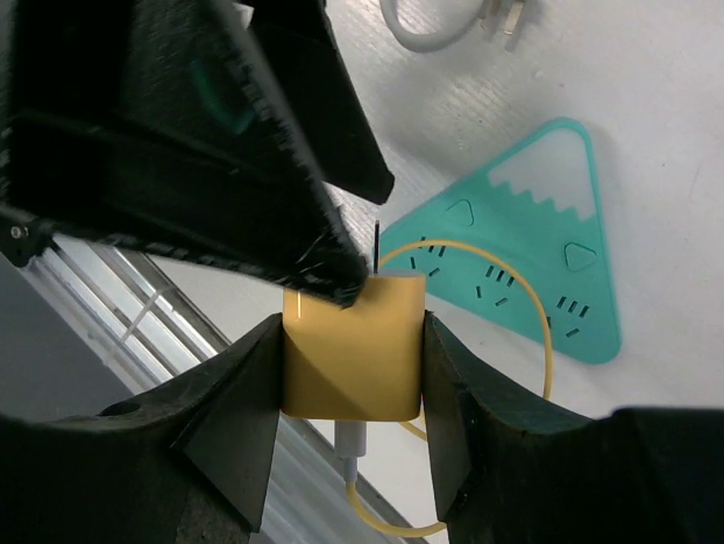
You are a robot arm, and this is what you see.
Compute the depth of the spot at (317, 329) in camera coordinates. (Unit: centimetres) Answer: It's 12.8 centimetres away.
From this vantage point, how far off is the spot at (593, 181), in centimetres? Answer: The spot at (593, 181) sits about 22.4 centimetres away.
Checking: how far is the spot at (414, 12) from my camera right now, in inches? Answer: It's roughly 11.0 inches from the lens.
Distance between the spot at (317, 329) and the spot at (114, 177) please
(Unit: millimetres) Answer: Roughly 63 millimetres in a straight line.
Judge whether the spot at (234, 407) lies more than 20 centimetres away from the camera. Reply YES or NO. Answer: NO.
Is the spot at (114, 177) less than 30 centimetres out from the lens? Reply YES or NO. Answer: YES.
